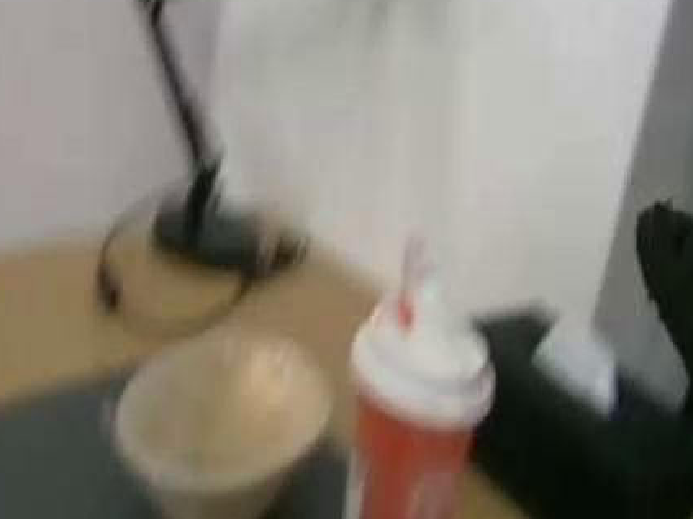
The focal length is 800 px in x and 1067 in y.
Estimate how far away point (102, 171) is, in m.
1.41
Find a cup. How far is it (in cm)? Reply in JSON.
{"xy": [418, 357], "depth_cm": 48.1}
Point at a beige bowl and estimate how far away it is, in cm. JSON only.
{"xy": [221, 415], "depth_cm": 71.0}
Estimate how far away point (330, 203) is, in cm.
114.3
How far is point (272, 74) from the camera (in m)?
1.23
